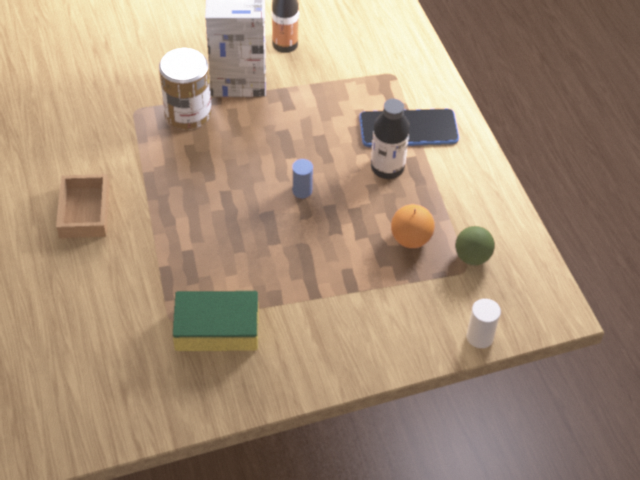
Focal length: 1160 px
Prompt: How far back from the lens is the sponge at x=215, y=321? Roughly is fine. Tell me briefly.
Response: 1.6 metres, roughly.

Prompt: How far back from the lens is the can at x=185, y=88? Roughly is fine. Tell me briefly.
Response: 1.8 metres, roughly.

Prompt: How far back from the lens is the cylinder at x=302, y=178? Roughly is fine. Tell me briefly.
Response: 1.7 metres, roughly.

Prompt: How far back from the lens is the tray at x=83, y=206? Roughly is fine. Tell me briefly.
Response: 1.7 metres, roughly.

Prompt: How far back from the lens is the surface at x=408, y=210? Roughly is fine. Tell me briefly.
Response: 1.7 metres, roughly.

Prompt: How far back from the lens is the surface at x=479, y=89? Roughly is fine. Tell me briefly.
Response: 2.8 metres, roughly.

